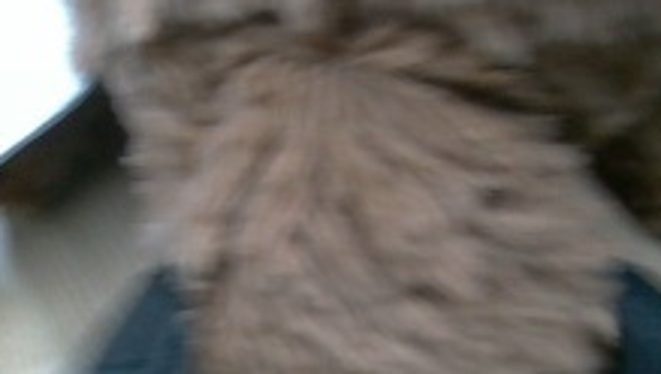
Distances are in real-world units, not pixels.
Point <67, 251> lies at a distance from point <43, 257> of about 6 millimetres.
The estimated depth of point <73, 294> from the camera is 146 millimetres.
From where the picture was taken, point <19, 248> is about 153 millimetres away.
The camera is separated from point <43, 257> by 152 millimetres.
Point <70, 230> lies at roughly 155 millimetres from the camera.
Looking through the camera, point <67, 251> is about 152 millimetres away.
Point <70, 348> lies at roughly 138 millimetres from the camera.
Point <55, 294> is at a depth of 146 millimetres.
